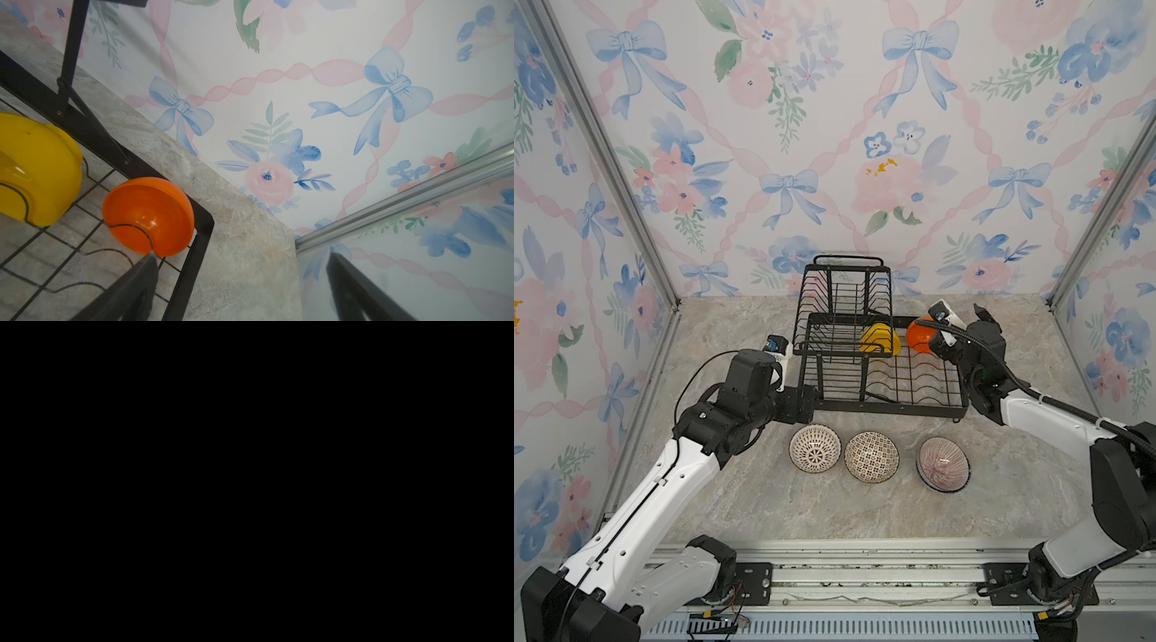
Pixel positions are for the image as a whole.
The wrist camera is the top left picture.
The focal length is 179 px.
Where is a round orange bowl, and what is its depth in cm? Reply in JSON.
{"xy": [148, 211], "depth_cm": 24.0}
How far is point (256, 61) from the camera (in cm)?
32.3
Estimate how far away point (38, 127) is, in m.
0.160
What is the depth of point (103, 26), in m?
0.317
